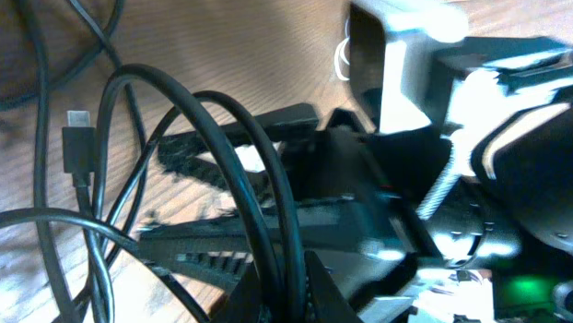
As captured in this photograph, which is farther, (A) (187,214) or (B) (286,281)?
(A) (187,214)

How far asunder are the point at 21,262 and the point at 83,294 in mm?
33

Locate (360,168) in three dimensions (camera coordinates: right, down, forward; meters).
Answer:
(0.031, 0.003, 0.125)

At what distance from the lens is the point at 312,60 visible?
17.37 inches

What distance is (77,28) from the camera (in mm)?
148

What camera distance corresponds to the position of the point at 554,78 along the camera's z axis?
89 millimetres

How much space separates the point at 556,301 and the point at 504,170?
0.242ft

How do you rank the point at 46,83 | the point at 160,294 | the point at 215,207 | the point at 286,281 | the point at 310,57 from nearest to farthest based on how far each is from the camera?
the point at 286,281, the point at 46,83, the point at 160,294, the point at 215,207, the point at 310,57

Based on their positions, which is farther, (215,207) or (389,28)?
(215,207)

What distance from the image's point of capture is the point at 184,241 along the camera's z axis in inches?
3.88

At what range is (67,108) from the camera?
148mm

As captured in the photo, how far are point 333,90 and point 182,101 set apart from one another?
499mm

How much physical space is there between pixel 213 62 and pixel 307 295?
215 millimetres

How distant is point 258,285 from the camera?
0.07m

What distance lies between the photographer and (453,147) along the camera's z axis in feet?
0.34

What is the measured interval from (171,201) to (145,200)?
0.077 feet

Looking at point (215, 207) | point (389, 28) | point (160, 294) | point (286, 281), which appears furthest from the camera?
point (215, 207)

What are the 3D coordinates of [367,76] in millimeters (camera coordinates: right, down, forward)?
(32, -33, 117)

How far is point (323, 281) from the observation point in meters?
0.07

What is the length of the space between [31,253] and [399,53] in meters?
0.18

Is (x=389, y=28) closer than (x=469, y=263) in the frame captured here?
Yes

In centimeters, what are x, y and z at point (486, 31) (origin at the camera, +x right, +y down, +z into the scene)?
(42.5, -27.4, 62.5)

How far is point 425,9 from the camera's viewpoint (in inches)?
3.48
